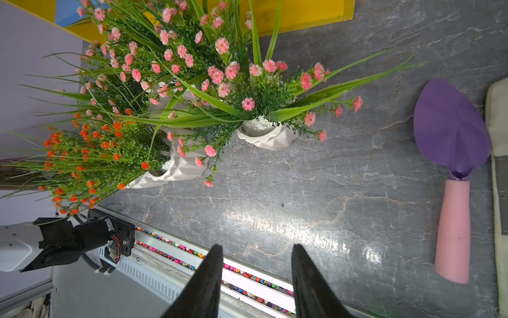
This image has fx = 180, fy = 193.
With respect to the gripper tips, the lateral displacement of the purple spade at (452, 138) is 21 centimetres right.
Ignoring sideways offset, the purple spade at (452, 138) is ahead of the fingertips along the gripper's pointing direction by 11 centimetres.
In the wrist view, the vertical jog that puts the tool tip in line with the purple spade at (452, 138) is 2 centimetres up.
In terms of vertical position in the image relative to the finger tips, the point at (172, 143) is further up.
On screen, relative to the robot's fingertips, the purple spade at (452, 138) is higher.
